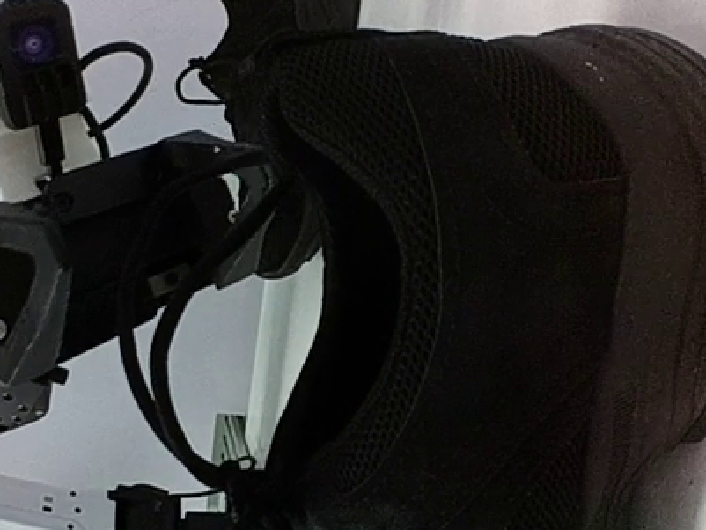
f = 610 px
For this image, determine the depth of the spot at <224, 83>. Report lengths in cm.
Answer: 44.0
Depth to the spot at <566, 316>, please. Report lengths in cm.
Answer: 10.8
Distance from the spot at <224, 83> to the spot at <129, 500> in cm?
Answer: 39.4
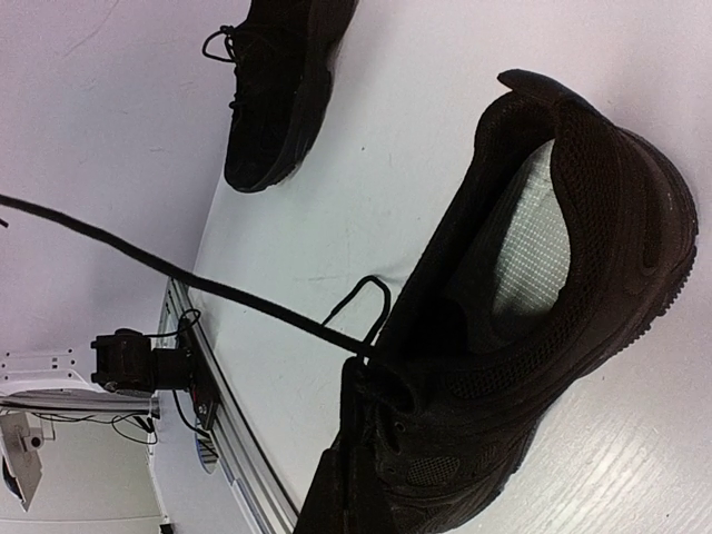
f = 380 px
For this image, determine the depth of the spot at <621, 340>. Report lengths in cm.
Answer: 12.3
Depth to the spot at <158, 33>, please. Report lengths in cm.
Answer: 45.6
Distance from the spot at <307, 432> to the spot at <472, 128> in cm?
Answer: 28.6
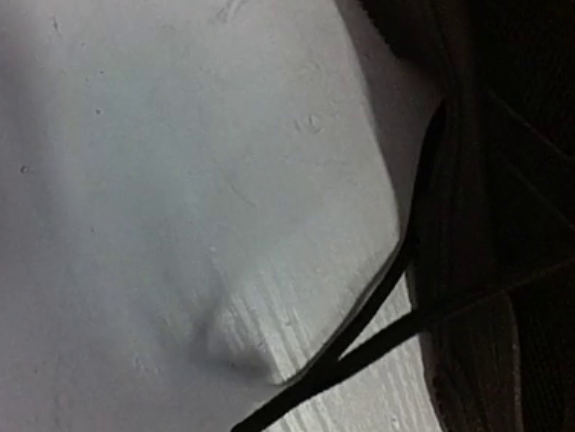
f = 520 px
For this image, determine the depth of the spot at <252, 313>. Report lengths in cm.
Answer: 13.6
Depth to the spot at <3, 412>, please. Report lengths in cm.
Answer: 11.4
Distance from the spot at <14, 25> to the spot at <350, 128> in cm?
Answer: 9.9
